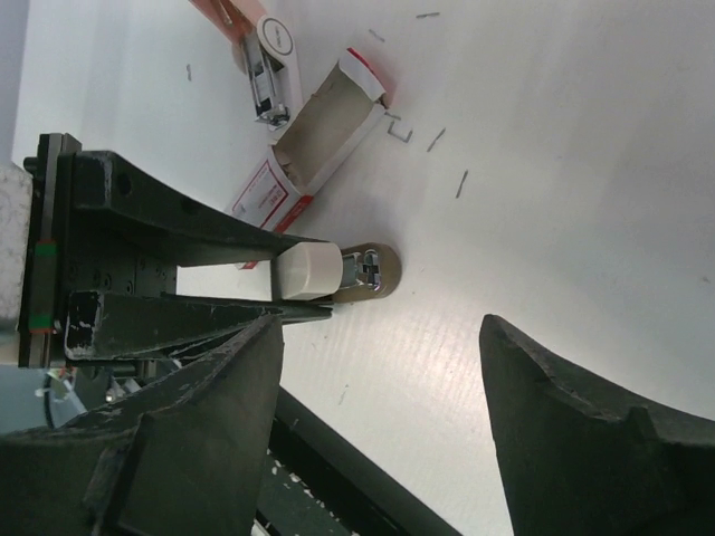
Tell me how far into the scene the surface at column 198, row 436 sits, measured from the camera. It's 0.082 metres away.
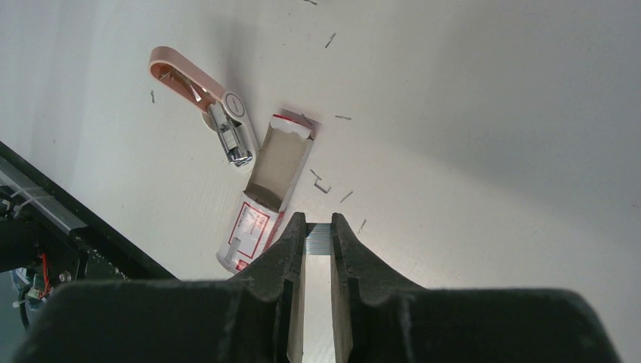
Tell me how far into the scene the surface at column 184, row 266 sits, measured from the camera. It's 0.322 metres away.
